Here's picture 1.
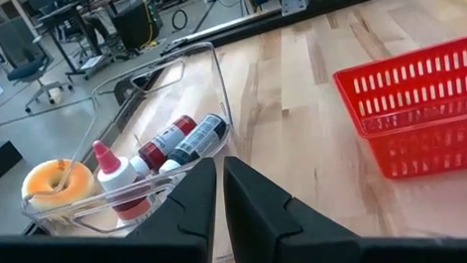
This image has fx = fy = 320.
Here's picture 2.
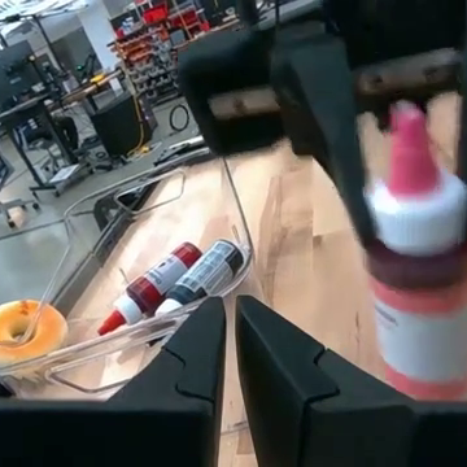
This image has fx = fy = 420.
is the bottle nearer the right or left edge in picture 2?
Right
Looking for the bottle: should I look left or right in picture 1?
Left
